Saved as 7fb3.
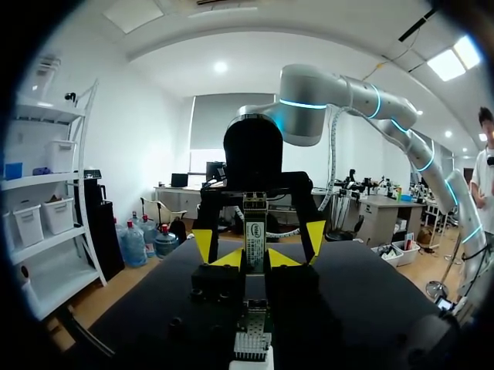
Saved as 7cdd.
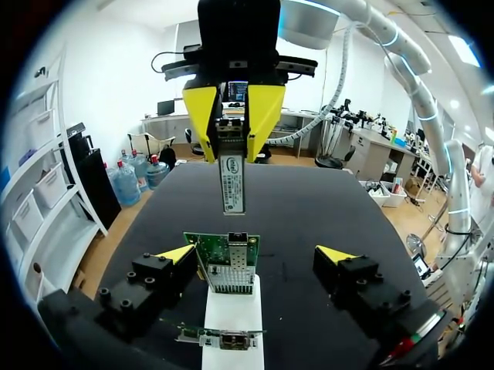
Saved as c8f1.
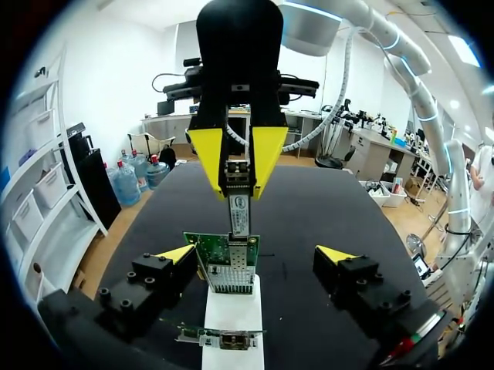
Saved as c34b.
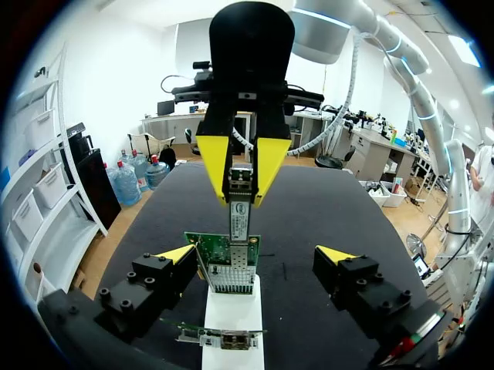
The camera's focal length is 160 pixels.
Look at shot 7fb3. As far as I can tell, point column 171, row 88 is 7 ft from the camera.
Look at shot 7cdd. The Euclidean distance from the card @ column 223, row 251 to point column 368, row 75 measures 11 ft.
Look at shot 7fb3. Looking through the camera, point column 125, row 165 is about 5 ft away.
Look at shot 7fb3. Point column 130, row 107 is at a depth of 5 ft.
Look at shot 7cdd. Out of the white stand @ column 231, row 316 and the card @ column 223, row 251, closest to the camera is the card.
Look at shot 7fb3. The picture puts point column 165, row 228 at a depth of 4 ft.
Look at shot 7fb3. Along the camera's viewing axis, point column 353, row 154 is 8 ft out.
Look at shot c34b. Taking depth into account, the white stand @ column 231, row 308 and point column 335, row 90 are 10 ft apart.
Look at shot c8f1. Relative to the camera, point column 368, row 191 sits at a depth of 5 ft.
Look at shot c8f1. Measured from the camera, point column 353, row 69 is 6 ft away.
